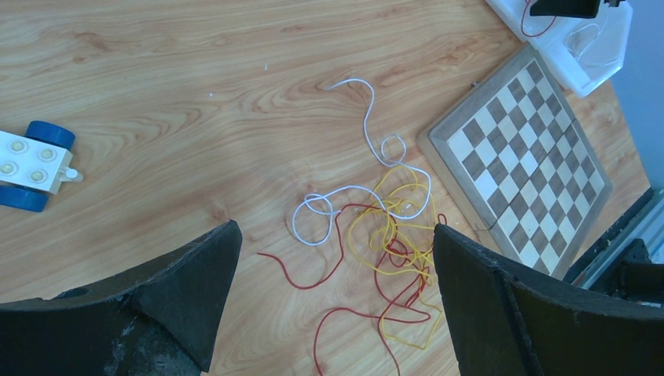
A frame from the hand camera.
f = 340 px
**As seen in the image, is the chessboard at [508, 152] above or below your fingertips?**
Above.

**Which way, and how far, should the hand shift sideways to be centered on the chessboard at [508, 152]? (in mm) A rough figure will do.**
Right by 231 millimeters.

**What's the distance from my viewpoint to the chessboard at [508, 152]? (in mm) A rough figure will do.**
About 455 millimeters.

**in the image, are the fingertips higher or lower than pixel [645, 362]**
Higher.

